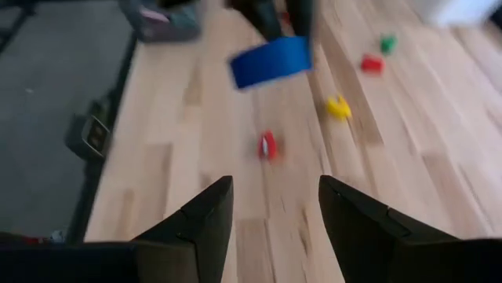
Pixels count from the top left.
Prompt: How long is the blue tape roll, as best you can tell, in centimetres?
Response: It comes to about 5.6 cm.

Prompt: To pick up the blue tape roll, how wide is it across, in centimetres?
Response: Looks like 2.3 cm.

